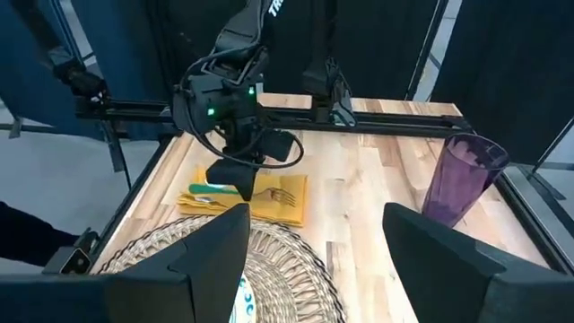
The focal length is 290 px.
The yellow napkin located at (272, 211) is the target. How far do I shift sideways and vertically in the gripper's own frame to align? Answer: left by 41 millimetres; down by 212 millimetres
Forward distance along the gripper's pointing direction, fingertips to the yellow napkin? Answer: 369 millimetres
